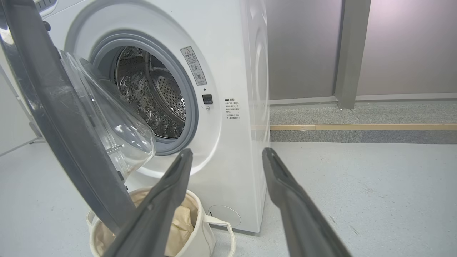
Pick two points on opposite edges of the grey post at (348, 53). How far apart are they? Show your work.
Physical size ≈ 13.6 cm
Opposite edges: (338, 52), (362, 55)
Size in pixels = √((362 - 338)² + (55 - 52)²) = 24 px
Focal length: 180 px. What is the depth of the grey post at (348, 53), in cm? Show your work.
Distance from the camera = focal length × physical size / size in pixels = 180 × 13.6 / 24 = 102.0 cm
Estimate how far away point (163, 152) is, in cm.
54.6
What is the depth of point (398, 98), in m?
1.090
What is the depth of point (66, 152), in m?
0.173
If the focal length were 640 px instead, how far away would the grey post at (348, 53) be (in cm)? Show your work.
Distance from the camera = focal length × physical size / size in pixels = 640 × 13.6 / 24 = 362.7 cm
